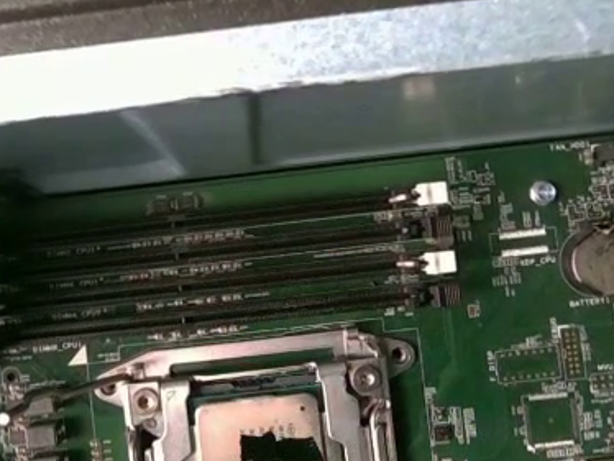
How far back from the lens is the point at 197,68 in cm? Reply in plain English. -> About 6.3 centimeters from the camera.
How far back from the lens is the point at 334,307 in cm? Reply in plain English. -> About 21.0 centimeters from the camera.
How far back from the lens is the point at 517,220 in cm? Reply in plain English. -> About 21.7 centimeters from the camera.
